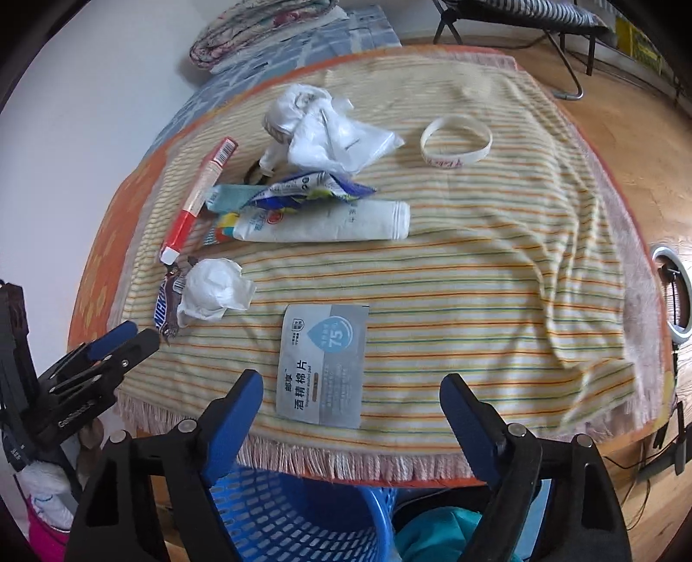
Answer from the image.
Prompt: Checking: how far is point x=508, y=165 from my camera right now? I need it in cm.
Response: About 17.5 cm.

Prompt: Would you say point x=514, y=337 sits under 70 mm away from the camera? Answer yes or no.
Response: No.

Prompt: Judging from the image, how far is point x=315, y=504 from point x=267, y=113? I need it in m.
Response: About 0.582 m.

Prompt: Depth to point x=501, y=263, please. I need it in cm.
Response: About 15.1 cm.

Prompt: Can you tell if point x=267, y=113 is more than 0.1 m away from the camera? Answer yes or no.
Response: Yes.

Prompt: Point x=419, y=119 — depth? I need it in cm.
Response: About 21.5 cm.

